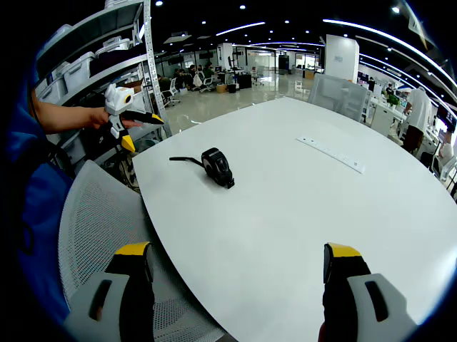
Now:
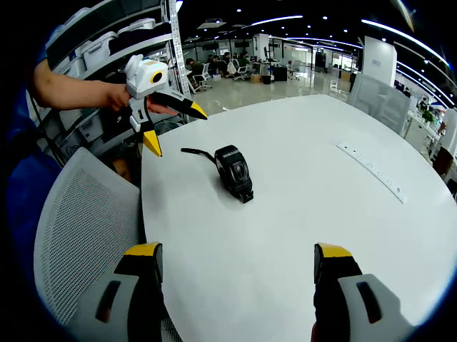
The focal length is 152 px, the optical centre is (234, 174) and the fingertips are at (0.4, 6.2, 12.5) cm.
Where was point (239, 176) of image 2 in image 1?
[222, 168]
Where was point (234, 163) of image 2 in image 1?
[218, 159]
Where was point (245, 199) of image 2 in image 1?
[228, 186]
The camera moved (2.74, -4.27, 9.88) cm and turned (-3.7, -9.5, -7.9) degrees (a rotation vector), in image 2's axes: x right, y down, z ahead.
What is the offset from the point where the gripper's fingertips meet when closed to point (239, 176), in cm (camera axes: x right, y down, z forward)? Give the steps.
In image 1: (222, 168)
Lens distortion: small
With the camera's turn undone = (222, 168) rotated by (3.7, 9.5, 7.9) degrees = (249, 158)
Shift in y = 158 - 176 = -18 px
Pixels from centre = 158 - 174 = -16 px
Depth = (focal length · move down - pixels from centre · move ahead) / shift = (152 · (-4.27) - (-16) · 9.88) / (-18) = (-649.04 - (-158.08)) / (-18) = -490.96 / (-18) = 27.3 cm
Right of the camera = (x - centre x) · depth / focal length = (239 - 234) · 27.3 / 152 = 0.9 cm
Down from the camera = (y - centre y) · depth / focal length = (176 - 174) · 27.3 / 152 = 0.4 cm
From the fingertips = (right, down, depth) - fingertips = (0.9, 0.4, 27.3) - (0.4, 6.2, 12.5) = (0.5, -5.8, 14.8) cm
Between the fingers? no
